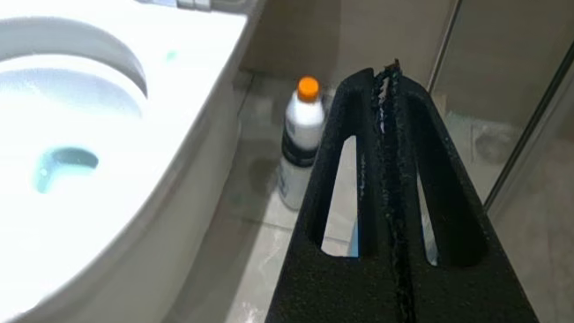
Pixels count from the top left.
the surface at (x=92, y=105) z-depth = 73.5 centimetres
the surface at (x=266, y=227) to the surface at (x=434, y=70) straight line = 44.5 centimetres
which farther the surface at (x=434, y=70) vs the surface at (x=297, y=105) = the surface at (x=434, y=70)
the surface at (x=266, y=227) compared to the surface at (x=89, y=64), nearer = the surface at (x=89, y=64)
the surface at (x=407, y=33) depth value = 104.2 centimetres
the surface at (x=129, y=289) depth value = 64.4 centimetres
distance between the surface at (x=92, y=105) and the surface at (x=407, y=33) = 59.0 centimetres
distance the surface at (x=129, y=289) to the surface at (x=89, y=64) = 28.4 centimetres
